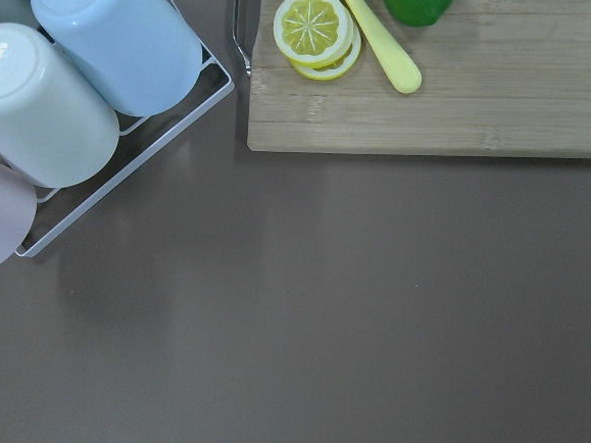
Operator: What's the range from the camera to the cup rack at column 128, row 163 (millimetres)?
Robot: Its depth is about 396 mm.
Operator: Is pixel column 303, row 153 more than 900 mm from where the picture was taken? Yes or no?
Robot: No
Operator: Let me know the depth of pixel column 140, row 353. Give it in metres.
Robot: Roughly 0.382 m from the viewpoint.
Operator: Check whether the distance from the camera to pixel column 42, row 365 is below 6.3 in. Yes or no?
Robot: No
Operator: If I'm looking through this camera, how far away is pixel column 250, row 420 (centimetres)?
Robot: Pixel column 250, row 420 sits about 37.1 cm away.
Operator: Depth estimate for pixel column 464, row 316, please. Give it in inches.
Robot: The camera is 14.4 in from pixel column 464, row 316.
